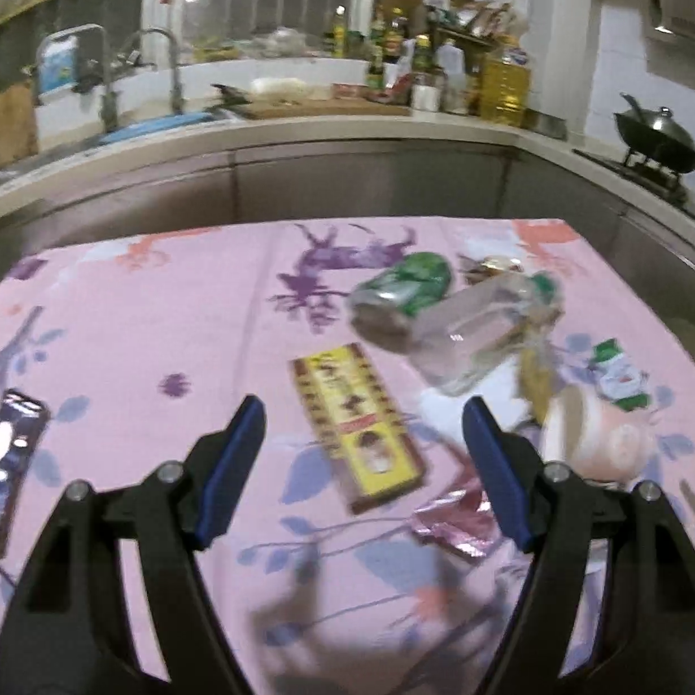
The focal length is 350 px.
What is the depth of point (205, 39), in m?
0.745
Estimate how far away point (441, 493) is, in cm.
21.7
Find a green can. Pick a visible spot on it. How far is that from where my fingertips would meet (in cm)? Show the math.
Where the fingertips would meet: pixel (362, 410), depth ~ 13.1 cm
Green can: pixel (390, 300), depth ~ 28.0 cm
Forward = object depth - fingertip depth = 28.0 - 13.1 = 14.9 cm
Right of the fingertips ~ 2.2 cm
Down from the fingertips ~ -5.0 cm
Distance = sqrt(forward**2 + right**2 + down**2) = sqrt(14.9**2 + 2.2**2 + (-5.0)**2) = 15.9 cm
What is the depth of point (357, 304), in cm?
30.1
